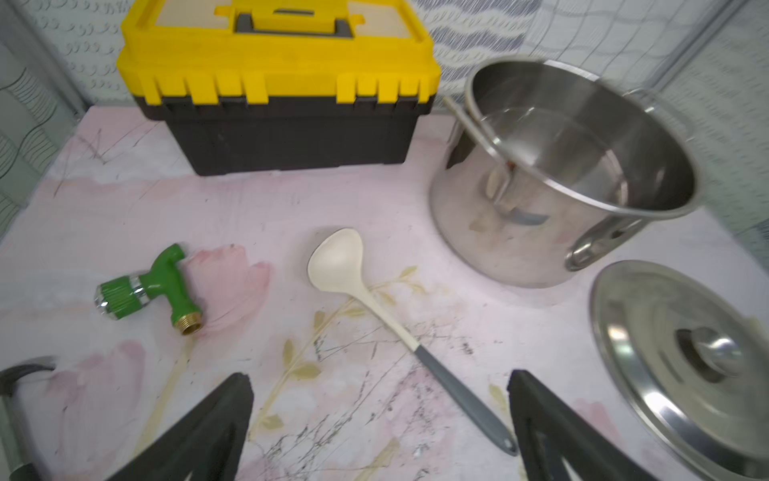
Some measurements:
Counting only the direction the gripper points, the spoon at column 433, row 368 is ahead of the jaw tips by 5.6 in.
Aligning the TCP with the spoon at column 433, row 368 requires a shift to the right.
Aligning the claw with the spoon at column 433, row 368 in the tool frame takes 2.4 in right and 6.8 in down.
